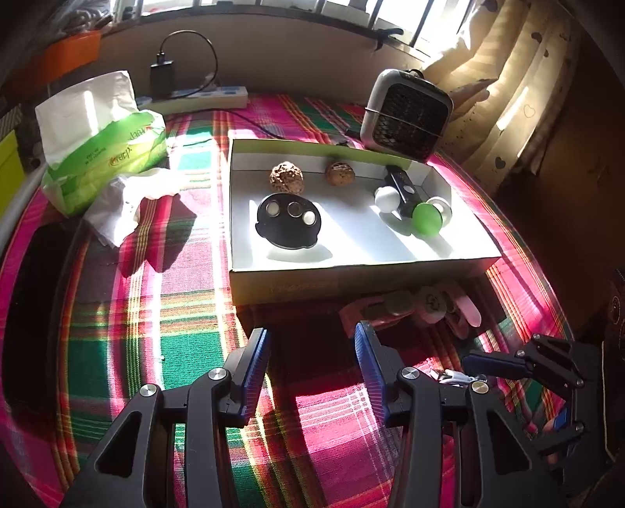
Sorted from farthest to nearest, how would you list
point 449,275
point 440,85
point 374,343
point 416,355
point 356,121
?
point 440,85 > point 356,121 > point 449,275 > point 416,355 > point 374,343

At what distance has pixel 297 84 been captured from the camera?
1.484 ft

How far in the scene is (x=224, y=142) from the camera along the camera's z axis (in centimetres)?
24.2

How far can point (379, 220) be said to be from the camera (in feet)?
0.704

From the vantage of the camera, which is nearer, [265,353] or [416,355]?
[265,353]

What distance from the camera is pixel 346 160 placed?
233mm

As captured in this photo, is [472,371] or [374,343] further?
[472,371]

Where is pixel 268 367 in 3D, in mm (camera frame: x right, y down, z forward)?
(-24, 55, 122)

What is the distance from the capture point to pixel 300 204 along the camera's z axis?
0.522 feet

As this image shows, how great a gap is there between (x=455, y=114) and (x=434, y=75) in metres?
0.124

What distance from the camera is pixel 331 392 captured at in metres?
0.120

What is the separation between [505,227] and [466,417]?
39.8 cm

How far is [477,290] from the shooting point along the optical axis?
199mm

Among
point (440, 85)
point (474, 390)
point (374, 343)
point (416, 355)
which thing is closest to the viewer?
point (474, 390)

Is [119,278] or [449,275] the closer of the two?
[119,278]

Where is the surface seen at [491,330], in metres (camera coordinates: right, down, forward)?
(0.168, 0.060, 0.174)

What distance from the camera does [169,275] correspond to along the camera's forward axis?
0.450 ft

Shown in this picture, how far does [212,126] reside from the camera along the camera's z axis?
26.7cm

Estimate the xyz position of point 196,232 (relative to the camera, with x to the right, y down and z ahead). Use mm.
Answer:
(-85, -25, 161)

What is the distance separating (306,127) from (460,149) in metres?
0.612

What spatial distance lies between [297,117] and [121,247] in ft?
1.096

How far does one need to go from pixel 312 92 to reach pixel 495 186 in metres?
0.772

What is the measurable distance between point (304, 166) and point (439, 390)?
22.1 centimetres
